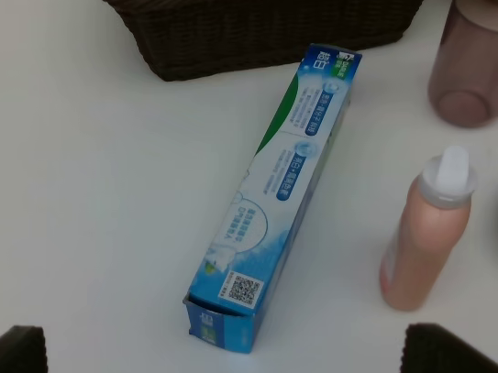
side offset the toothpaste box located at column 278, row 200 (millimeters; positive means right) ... 40
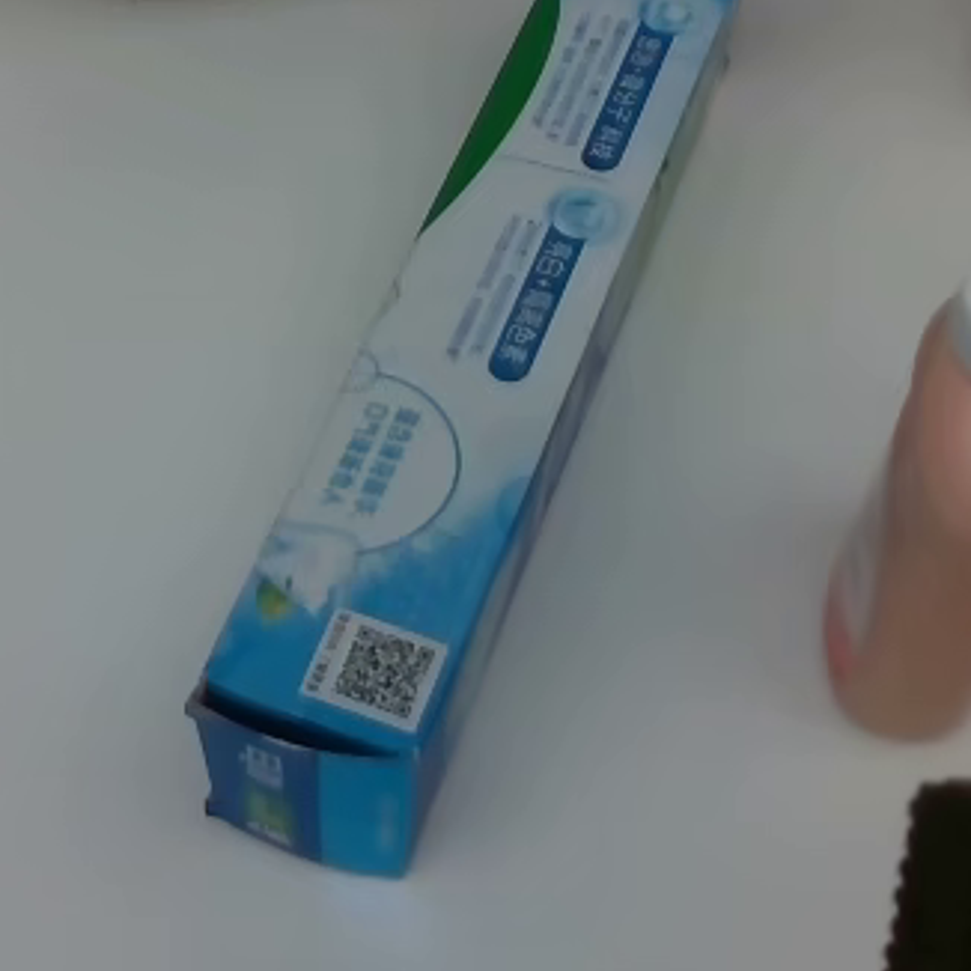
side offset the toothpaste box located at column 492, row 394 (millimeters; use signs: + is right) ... 40
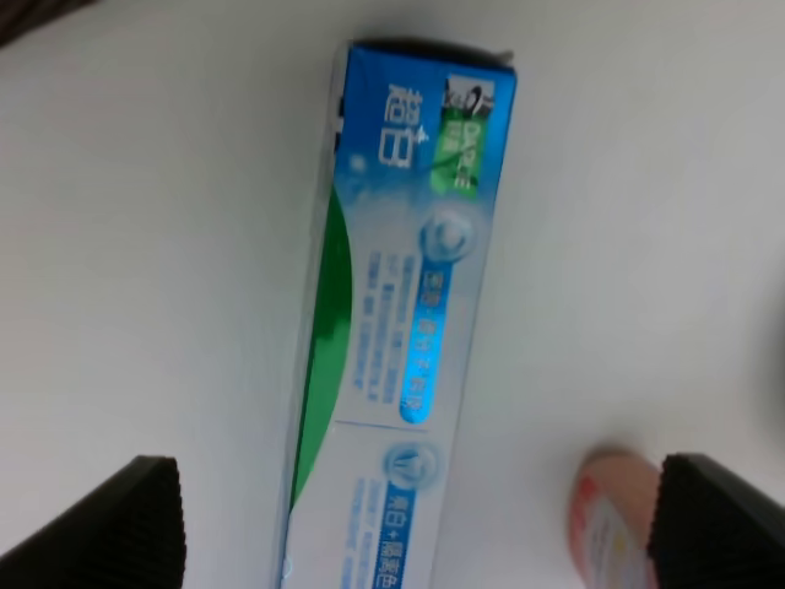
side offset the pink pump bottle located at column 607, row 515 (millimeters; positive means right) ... 66
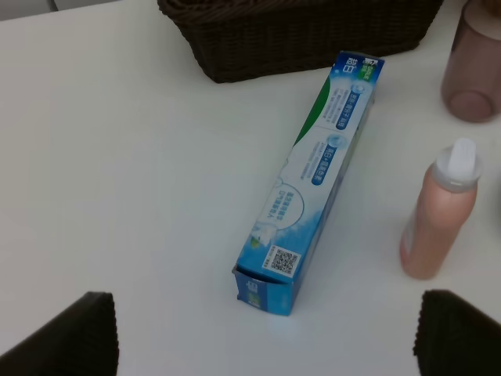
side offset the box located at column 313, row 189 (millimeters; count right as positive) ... 40
